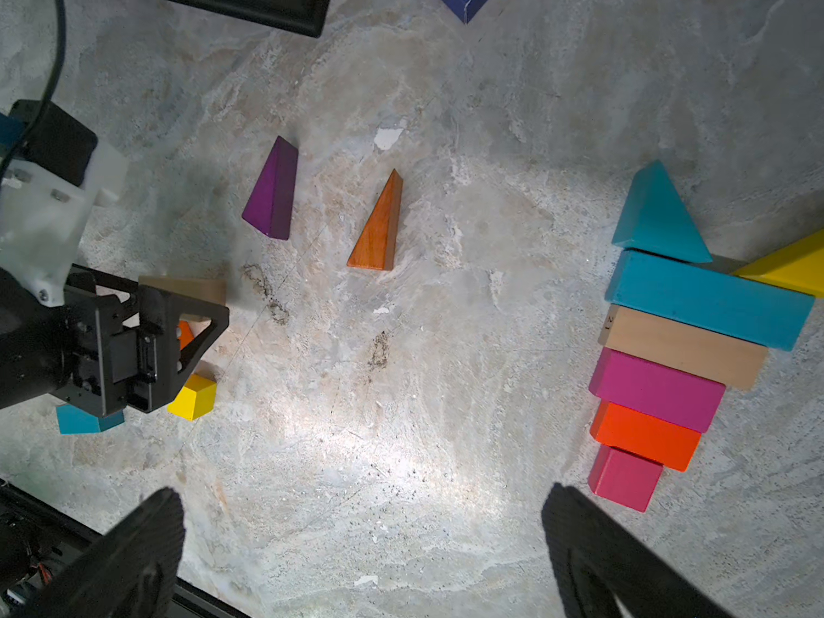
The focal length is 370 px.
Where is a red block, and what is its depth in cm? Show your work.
Position in the image: (626, 476)
Endpoints: (615, 501), (632, 454)
Span in pixels = sqrt((632 - 615)^2 + (501 - 454)^2) = 50 px
True span: about 2.9 cm
Depth = focal length * true span / span in pixels = 370 * 2.9 / 50 = 21.5 cm
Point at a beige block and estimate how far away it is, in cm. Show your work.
Position in the image: (695, 350)
Endpoints: (676, 368), (689, 325)
Span in pixels = sqrt((689 - 676)^2 + (368 - 325)^2) = 45 px
True span: about 2.4 cm
Depth = focal length * true span / span in pixels = 370 * 2.4 / 45 = 19.7 cm
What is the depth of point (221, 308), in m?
0.279
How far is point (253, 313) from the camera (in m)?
0.293
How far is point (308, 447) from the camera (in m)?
0.290
